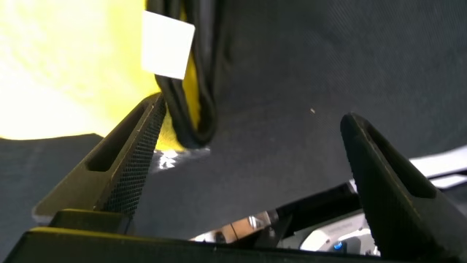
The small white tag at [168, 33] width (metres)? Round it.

0.03 metres

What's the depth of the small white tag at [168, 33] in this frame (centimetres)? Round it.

14 centimetres

